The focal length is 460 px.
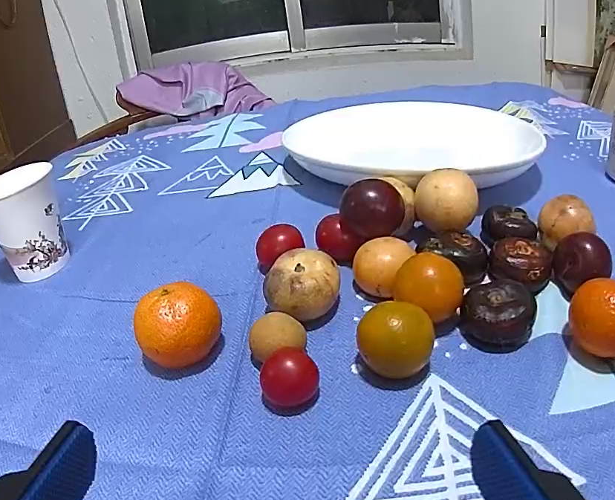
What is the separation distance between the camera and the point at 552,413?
0.592ft

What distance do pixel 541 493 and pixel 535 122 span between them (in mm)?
578

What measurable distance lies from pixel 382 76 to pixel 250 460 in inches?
57.30

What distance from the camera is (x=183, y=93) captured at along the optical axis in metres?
1.151

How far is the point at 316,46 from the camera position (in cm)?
147.5

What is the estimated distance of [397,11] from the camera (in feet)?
4.730

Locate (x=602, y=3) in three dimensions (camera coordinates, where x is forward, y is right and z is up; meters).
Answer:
(1.236, 1.084, 0.934)

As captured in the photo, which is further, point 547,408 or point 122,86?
point 122,86

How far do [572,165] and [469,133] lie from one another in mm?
123

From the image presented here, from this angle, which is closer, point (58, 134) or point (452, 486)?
point (452, 486)

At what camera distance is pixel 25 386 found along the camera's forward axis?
223mm

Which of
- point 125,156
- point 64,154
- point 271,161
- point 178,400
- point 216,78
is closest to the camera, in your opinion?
point 178,400

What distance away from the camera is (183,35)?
145.6 cm

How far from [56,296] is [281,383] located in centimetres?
21.1

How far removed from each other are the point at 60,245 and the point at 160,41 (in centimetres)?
137.9

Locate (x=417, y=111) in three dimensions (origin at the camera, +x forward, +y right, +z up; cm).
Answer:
(52.1, 13.1, 16.8)

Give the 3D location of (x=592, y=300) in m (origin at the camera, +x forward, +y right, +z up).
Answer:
(0.198, 0.145, -0.022)

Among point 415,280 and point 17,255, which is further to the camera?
point 17,255

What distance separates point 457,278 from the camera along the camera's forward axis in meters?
0.229

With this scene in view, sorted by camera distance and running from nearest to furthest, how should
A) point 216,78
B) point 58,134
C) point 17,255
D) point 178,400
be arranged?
point 178,400 → point 17,255 → point 216,78 → point 58,134

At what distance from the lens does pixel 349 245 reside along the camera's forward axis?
29.1 cm

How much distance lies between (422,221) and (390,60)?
1.285m

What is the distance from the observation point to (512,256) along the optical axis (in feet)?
0.847
